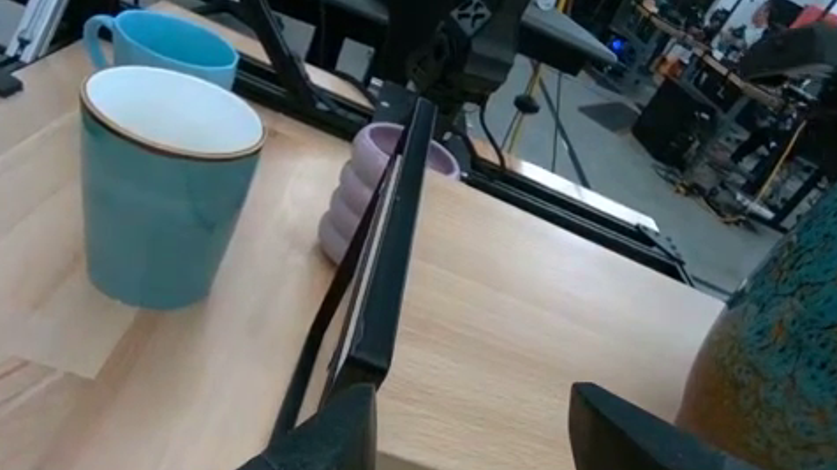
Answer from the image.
1. If pixel size alone were used to judge real size, would that method underestimate or overestimate the blue mug at pixel (138, 27) relative to the teal mug at pixel (173, 134)?
underestimate
2. Does the teal mug at pixel (173, 134) fall short of being as far from the camera as the handle?
yes
3. If this photo were flipped upside down, would the teal mug at pixel (173, 134) appear below the blue mug at pixel (138, 27)?
no
